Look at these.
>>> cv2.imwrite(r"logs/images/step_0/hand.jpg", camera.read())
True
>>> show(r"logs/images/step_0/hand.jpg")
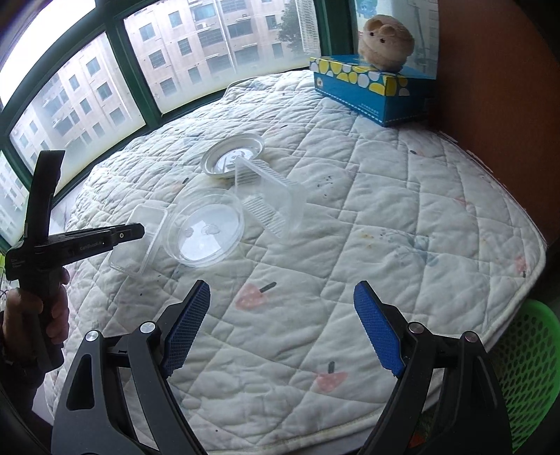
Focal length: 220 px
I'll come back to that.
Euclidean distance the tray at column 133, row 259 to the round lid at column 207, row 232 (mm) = 111
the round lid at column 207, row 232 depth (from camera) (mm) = 224
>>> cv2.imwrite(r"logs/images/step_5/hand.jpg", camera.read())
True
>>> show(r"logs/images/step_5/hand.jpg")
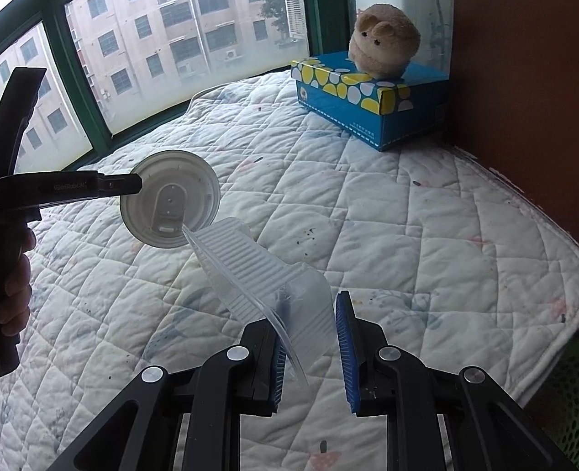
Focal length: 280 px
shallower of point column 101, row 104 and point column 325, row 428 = point column 325, row 428
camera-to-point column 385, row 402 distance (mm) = 63
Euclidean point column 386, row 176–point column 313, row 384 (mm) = 237
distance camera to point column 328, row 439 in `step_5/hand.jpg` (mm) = 151
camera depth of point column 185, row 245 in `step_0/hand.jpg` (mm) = 219
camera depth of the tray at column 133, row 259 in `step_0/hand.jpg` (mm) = 222
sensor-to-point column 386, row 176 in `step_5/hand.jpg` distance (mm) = 307
